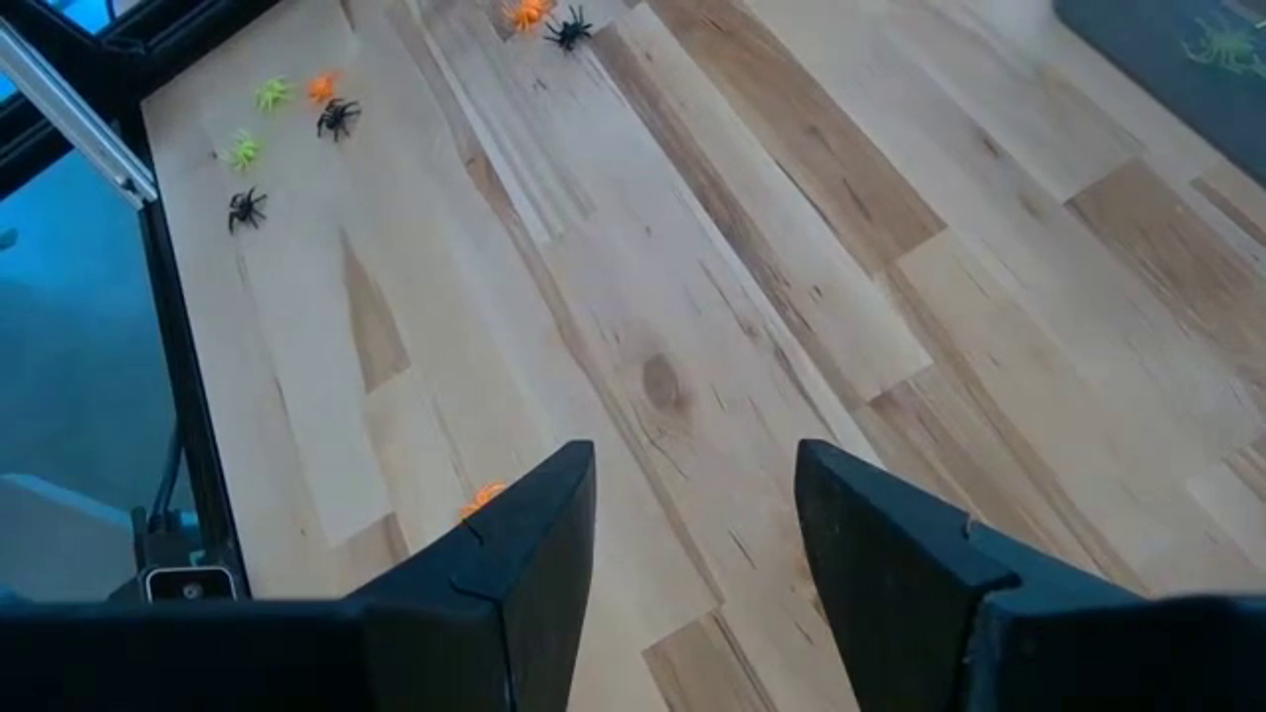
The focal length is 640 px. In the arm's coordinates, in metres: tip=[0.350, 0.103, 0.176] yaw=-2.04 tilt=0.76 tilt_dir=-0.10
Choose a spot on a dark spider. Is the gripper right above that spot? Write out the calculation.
Dark spider: at (574, 30)
Spot straight below the gripper: (808, 536)
Gap right in the image ≈ -0.119 m
Gap up in the image ≈ 0.307 m
Image right, in the arm's axes = (cos(yaw), sin(yaw)) = (cos(-2.04), sin(-2.04)) = (-0.452, -0.892)
Image up, in the arm's axes = (-sin(yaw), cos(yaw)) = (0.892, -0.452)
Move = gap right * image right + gap up * image up = -0.119 * (-0.452, -0.892) + 0.307 * (0.892, -0.452) = (0.328, -0.033) m
Target = tip + move = (0.350, 0.103) + (0.328, -0.033) = (0.678, 0.070) m
Distance to move = sqrt(0.328^2 + (-0.033)^2) = 0.330 m
Lined up (within 0.02 m)? 0.330 >= 0.02, so no
